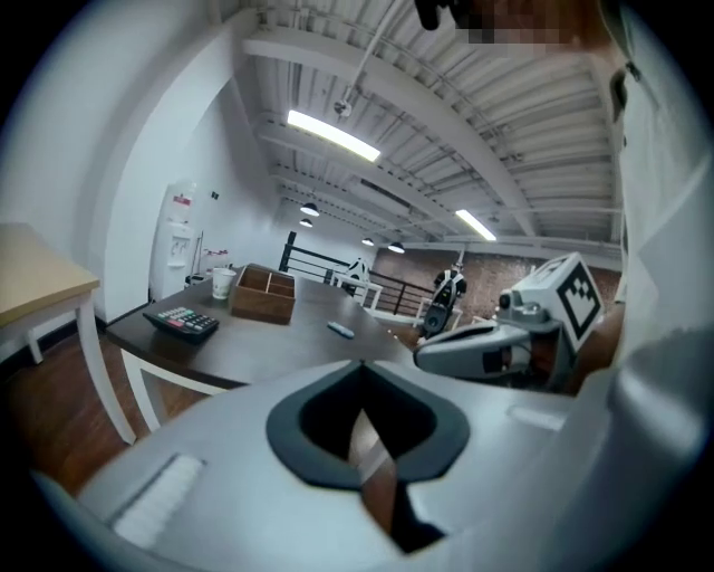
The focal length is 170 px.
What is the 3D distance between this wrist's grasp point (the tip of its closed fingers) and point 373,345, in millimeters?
473

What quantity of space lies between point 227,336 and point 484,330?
473mm

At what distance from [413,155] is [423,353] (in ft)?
10.543

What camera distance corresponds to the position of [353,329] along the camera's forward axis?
641 millimetres

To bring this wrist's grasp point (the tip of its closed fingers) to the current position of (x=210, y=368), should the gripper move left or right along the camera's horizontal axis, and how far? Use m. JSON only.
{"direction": "left", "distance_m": 0.266}

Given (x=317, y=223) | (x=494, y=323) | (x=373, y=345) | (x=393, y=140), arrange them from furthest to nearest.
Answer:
1. (x=317, y=223)
2. (x=393, y=140)
3. (x=373, y=345)
4. (x=494, y=323)

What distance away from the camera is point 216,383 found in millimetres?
209

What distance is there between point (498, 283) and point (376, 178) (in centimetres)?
371.0

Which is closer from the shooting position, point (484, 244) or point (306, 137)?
point (306, 137)

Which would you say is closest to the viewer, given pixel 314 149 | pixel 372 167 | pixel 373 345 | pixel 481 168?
pixel 373 345

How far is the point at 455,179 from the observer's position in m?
2.533

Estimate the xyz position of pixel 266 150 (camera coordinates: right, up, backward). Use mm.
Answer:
(-2058, 2918, -2901)

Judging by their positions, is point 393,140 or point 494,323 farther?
point 393,140

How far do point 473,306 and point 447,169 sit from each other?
3.293 meters

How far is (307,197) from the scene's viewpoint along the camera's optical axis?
5.080 meters

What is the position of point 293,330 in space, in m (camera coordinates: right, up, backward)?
(-0.194, -0.146, -0.475)

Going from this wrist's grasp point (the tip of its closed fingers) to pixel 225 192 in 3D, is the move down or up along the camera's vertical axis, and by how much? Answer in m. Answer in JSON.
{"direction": "up", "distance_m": 1.539}

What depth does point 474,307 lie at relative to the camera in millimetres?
3787

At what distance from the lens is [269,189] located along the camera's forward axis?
165.35 inches

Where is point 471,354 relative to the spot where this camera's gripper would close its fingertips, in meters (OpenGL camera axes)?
(0.088, -0.009, -0.012)

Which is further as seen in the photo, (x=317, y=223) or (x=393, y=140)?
(x=317, y=223)

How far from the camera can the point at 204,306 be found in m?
0.381

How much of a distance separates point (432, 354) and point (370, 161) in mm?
3675

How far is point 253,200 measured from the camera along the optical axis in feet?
11.288

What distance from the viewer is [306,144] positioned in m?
2.460

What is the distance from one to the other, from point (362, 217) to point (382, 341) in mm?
5456

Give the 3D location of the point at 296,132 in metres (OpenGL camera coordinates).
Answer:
(-1.121, 2.677, -2.332)
